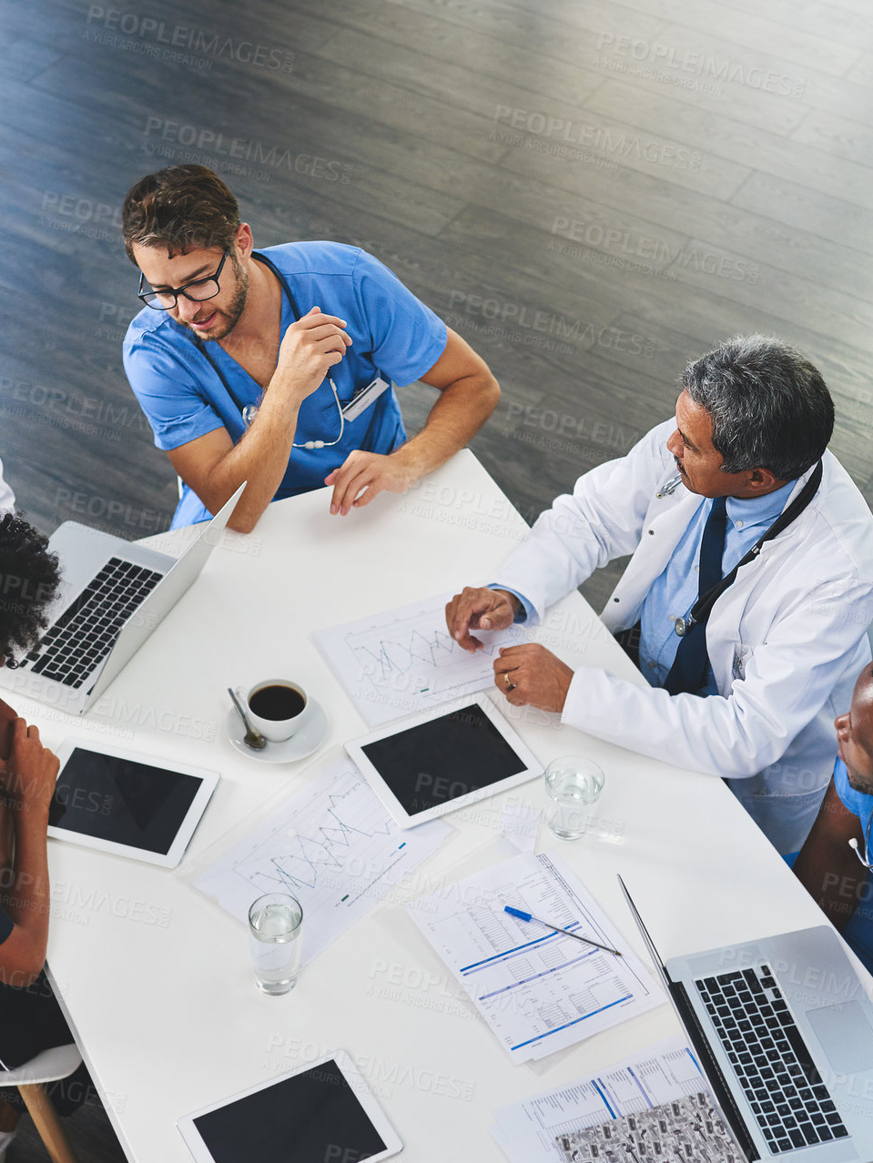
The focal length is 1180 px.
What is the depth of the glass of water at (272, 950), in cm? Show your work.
Opposite edges: (277, 892), (277, 995)
Physical size across the line of sight ≈ 14.8 cm
Size in the image = 995 - 892 = 103 px
Depth = focal length * physical size / size in the image = 1180 * 14.8 / 103 = 169.6 cm
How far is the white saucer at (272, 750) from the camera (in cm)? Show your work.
Opposite edges: (229, 742), (327, 724)
Physical size across the line of sight ≈ 16.9 cm
Size in the image = sqrt((327 - 229)^2 + (742 - 724)^2) = 100 px
Depth = focal length * physical size / size in the image = 1180 * 16.9 / 100 = 199.4 cm
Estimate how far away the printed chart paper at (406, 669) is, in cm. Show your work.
Opposite edges: (344, 691), (523, 628)
Physical size across the line of sight ≈ 34.8 cm
Size in the image = sqrt((523 - 344)^2 + (691 - 628)^2) = 190 px
Depth = focal length * physical size / size in the image = 1180 * 34.8 / 190 = 216.1 cm
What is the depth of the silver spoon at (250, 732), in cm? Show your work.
Opposite edges: (227, 689), (265, 748)
Physical size across the line of sight ≈ 11.9 cm
Size in the image = sqrt((265 - 227)^2 + (748 - 689)^2) = 70 px
Depth = focal length * physical size / size in the image = 1180 * 11.9 / 70 = 200.6 cm
